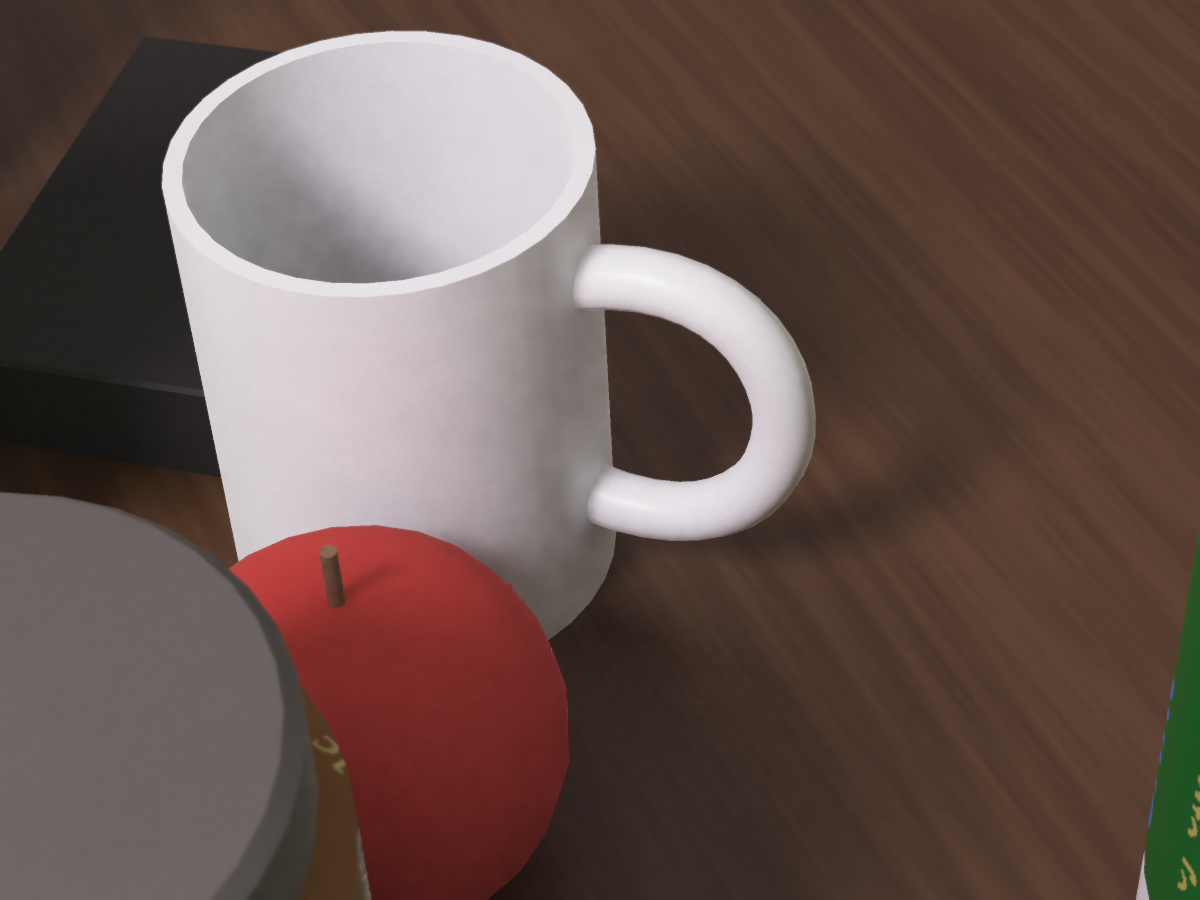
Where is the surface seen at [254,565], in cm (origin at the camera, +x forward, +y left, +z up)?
(36.9, 5.0, -1.7)

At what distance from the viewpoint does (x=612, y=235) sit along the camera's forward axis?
50.5 centimetres

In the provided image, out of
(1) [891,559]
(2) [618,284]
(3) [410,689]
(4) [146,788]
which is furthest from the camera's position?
(1) [891,559]

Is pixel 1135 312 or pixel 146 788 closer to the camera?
pixel 146 788

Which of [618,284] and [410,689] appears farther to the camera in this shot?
[618,284]

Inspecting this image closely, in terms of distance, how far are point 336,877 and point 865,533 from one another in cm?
19.1

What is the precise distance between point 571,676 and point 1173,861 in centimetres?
11.1

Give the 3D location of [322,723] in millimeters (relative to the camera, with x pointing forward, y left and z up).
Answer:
(286, 31, -31)

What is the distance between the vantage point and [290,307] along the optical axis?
0.37 m

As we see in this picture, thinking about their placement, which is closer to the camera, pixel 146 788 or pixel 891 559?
pixel 146 788

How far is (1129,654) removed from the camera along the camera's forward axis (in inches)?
16.55

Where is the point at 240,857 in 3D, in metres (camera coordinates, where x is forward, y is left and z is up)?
(0.249, 0.035, -0.040)

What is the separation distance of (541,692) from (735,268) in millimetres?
153

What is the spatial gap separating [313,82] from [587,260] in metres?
0.06

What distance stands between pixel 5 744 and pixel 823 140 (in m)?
0.30

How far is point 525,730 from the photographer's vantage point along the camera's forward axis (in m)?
0.36

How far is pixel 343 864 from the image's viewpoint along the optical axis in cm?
27.1

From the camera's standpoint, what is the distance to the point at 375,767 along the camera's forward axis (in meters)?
0.35

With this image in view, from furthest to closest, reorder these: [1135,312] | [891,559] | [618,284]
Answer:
1. [1135,312]
2. [891,559]
3. [618,284]

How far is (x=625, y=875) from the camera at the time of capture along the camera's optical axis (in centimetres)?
39.3

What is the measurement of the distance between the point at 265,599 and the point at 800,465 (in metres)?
0.09

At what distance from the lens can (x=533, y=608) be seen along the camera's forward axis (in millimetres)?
420

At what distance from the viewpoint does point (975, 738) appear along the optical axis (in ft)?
1.34
